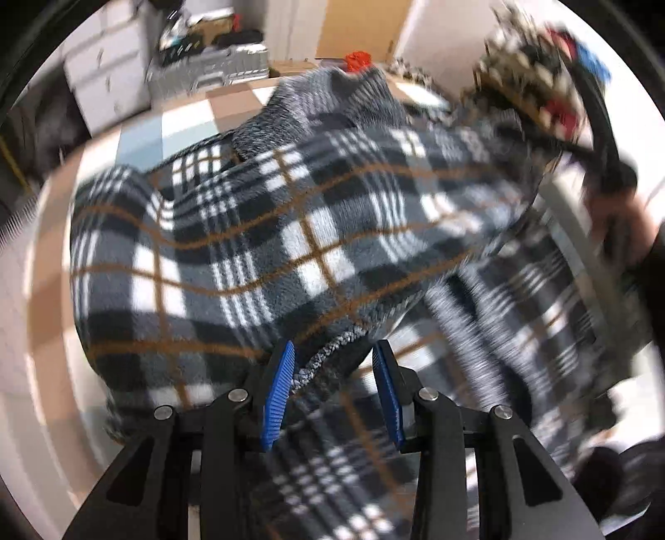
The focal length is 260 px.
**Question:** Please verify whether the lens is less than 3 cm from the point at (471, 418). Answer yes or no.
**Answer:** No.

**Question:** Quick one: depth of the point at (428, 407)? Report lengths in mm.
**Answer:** Approximately 68 mm.

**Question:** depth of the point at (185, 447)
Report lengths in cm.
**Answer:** 5.7 cm.

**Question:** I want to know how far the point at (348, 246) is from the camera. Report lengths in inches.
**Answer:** 4.7 in from the camera.

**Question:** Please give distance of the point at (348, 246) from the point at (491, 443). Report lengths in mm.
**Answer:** Around 101 mm.

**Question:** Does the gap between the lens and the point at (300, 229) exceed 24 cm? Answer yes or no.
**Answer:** No.

